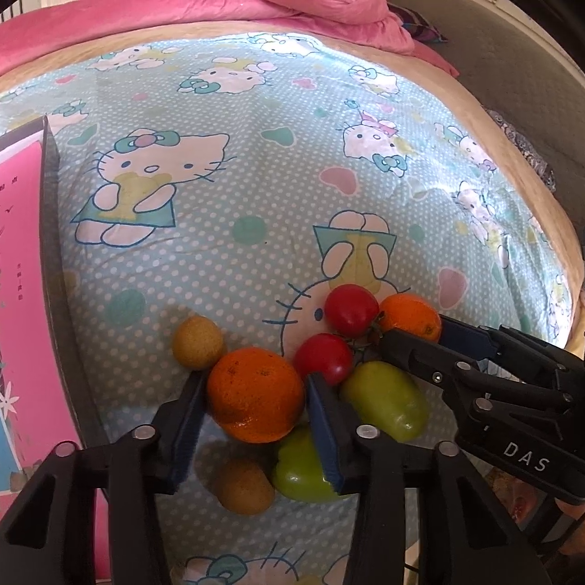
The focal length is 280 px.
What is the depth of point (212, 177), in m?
0.166
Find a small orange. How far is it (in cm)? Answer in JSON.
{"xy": [408, 311], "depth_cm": 13.4}
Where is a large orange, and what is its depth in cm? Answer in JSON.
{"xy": [255, 393], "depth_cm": 10.1}
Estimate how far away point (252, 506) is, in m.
0.097
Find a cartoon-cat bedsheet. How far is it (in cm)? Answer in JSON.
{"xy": [236, 177], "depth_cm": 16.9}
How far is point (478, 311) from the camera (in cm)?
16.6
